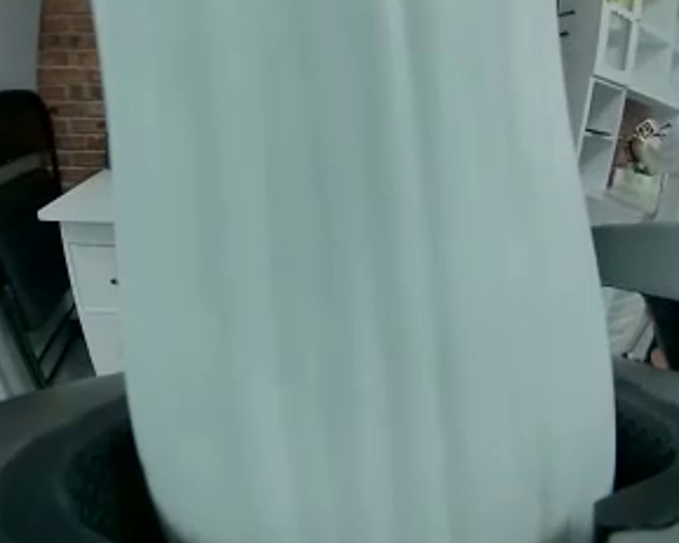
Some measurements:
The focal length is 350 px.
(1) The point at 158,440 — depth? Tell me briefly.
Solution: Looks like 2.5 in.
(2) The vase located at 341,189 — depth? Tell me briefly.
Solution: Looks like 2.1 in.
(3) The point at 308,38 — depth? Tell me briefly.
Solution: Looks like 1.8 in.
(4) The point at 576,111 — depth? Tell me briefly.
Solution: Looks like 49.7 in.
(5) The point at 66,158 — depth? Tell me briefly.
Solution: Looks like 43.8 in.
